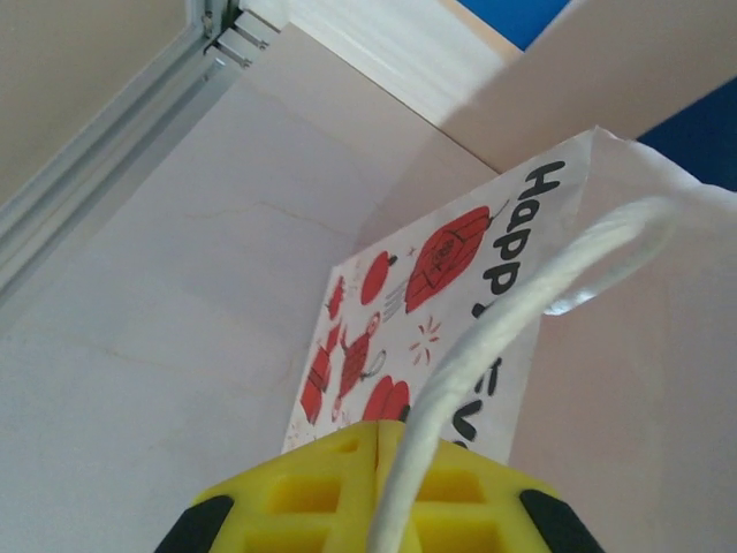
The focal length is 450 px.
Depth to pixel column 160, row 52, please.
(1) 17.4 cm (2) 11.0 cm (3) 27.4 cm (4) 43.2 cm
4

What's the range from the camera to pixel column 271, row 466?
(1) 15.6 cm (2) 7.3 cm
2

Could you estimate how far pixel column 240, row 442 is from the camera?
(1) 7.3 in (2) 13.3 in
2

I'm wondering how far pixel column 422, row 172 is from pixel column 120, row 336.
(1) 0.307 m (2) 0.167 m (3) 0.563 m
1

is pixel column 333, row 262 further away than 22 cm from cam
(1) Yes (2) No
1

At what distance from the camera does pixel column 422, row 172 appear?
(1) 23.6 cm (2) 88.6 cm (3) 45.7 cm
3

